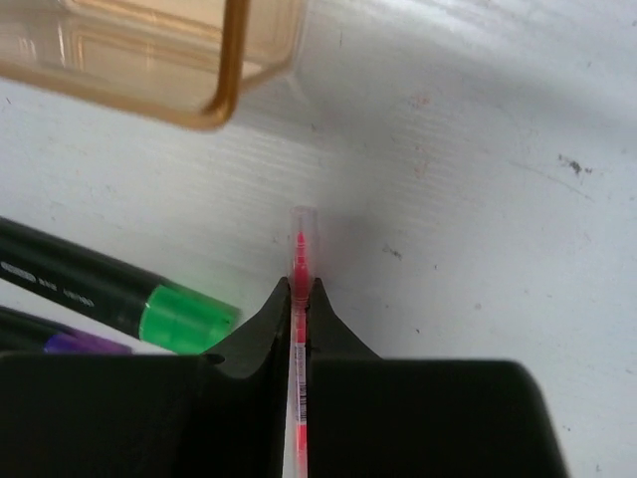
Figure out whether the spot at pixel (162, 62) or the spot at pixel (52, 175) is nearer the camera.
spot at pixel (162, 62)
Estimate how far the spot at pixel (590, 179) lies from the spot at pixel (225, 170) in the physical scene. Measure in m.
0.117
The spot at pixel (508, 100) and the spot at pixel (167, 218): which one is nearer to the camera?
spot at pixel (508, 100)
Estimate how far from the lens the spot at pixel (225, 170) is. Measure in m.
0.132
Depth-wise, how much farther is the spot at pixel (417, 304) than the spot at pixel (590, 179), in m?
0.029
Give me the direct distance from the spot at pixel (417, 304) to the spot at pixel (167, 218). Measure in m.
0.099
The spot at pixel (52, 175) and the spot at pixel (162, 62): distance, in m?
0.063
